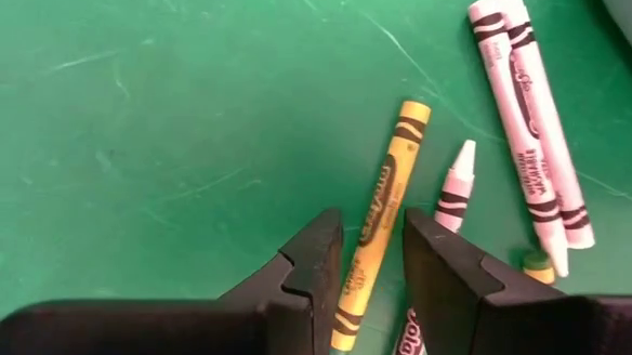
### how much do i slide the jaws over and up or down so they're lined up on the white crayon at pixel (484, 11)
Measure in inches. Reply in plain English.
Depth aside, aligning with the white crayon at pixel (484, 11) needs a move of 1.3 inches to the right and 2.5 inches up.

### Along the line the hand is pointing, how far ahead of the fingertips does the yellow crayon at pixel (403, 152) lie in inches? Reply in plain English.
The forward offset of the yellow crayon at pixel (403, 152) from the gripper's fingertips along the approach axis is 0.3 inches.

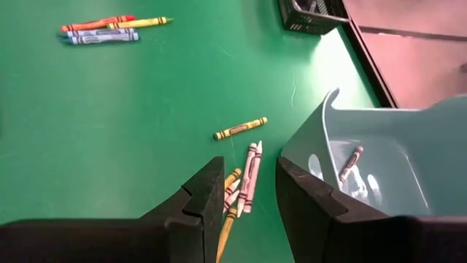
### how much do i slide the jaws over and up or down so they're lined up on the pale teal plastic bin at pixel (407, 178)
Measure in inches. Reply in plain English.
Depth aside, aligning with the pale teal plastic bin needs a move of 10.4 inches to the right and 5.7 inches down.

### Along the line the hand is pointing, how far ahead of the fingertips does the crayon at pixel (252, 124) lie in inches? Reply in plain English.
The forward offset of the crayon at pixel (252, 124) from the gripper's fingertips along the approach axis is 8.2 inches.

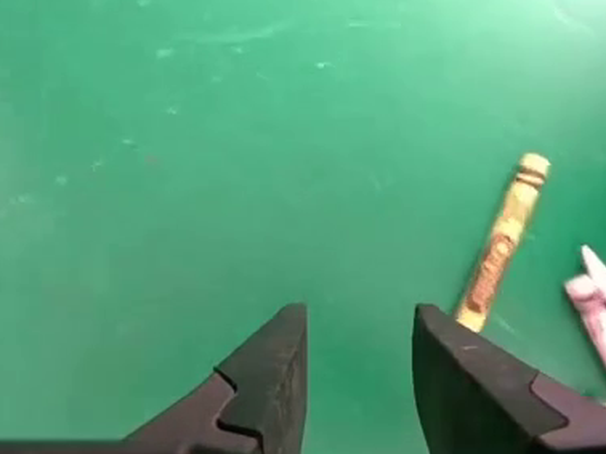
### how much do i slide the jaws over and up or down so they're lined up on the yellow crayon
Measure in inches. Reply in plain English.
Depth aside, aligning with the yellow crayon needs a move of 2.4 inches to the right and 0.3 inches up.

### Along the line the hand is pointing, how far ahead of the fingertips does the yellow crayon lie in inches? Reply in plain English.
The forward offset of the yellow crayon from the gripper's fingertips along the approach axis is 3.2 inches.

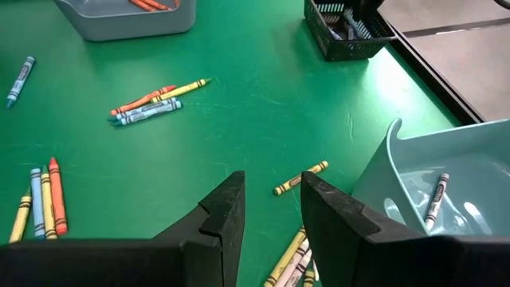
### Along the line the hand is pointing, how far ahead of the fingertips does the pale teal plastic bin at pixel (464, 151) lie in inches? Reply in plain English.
The forward offset of the pale teal plastic bin at pixel (464, 151) from the gripper's fingertips along the approach axis is 8.6 inches.

